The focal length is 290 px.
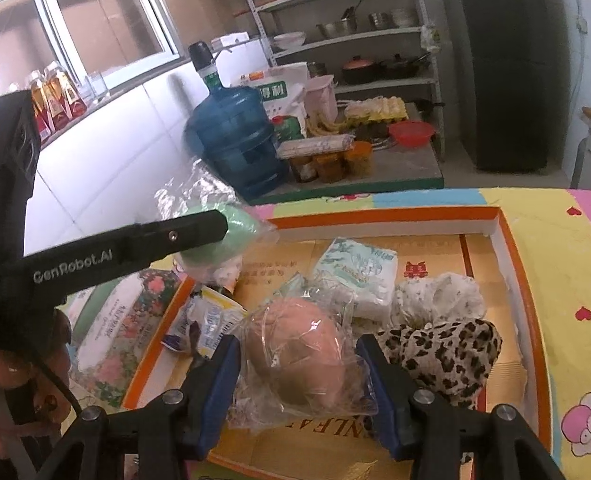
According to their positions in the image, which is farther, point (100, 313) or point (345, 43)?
point (345, 43)

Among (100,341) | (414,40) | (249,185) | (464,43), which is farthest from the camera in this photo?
(414,40)

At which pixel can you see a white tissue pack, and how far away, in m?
[357, 274], 0.194 m

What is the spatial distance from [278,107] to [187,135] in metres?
0.448

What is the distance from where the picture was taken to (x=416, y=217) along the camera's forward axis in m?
0.251

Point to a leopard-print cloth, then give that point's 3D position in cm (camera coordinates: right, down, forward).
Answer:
[449, 354], at (7.7, 5.6, 12.1)

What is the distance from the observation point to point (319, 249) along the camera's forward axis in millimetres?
290

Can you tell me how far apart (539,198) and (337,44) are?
6.374ft

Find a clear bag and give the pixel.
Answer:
(299, 350)

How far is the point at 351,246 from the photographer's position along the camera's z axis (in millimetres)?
222

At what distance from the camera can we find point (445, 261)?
0.230 meters

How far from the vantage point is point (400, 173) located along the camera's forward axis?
34.60 inches

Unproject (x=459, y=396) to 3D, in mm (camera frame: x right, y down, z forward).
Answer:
(83, 77, 112)

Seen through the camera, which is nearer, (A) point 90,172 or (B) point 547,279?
(B) point 547,279

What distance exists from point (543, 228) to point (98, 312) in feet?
1.582

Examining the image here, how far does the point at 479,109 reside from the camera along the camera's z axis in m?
1.331

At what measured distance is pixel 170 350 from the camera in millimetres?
237

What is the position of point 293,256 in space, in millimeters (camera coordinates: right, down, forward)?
(-2, 17, 295)

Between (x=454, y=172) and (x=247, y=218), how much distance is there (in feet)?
6.139

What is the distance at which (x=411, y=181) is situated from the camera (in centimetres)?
84.3
